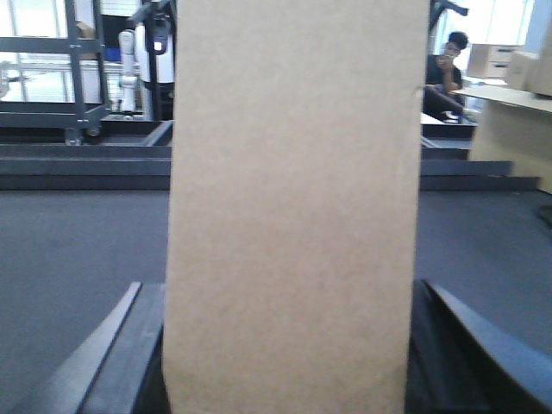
**Can you tell if the surface at x=193, y=171 is more than 56 mm away from the camera?**
Yes

**Estimate how far the surface at x=244, y=141 lies from the surface at x=304, y=99 in the physical scene.**
About 15 mm

**Estimate the true distance between the surface at x=396, y=203 and the surface at x=317, y=172.**
About 18 mm

**So how far away from us is the surface at x=304, y=99 in this picture?**
About 86 mm

**What's the depth of the surface at x=396, y=203 in this frame?**
About 88 mm

**I'd like the distance from the camera to the surface at x=465, y=349.**
About 83 mm

**Between the surface at x=193, y=171 and the surface at x=428, y=228, what's the distance?**
About 884 mm

